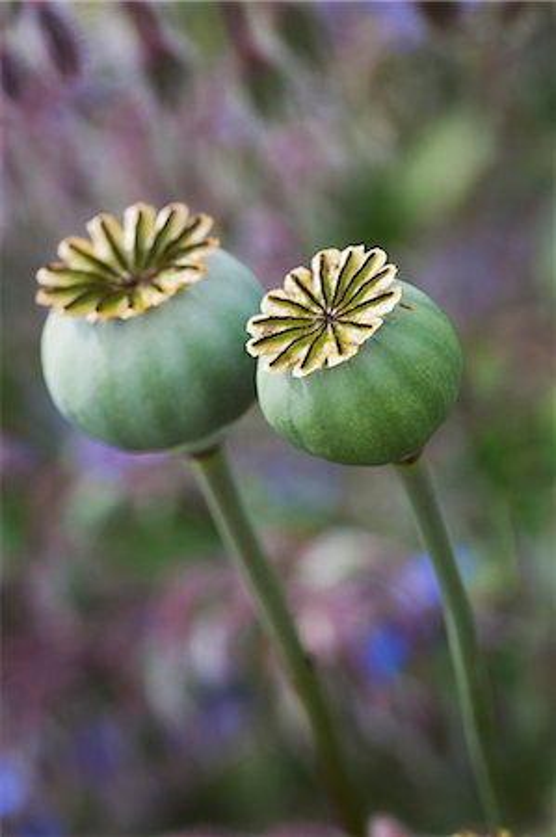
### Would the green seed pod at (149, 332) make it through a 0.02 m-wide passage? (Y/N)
N

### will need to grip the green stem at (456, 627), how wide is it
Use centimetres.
roughly 0.4 cm

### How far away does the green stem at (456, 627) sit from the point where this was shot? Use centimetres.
roughly 42.0 cm

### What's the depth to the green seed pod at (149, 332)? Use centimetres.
roughly 39.3 cm

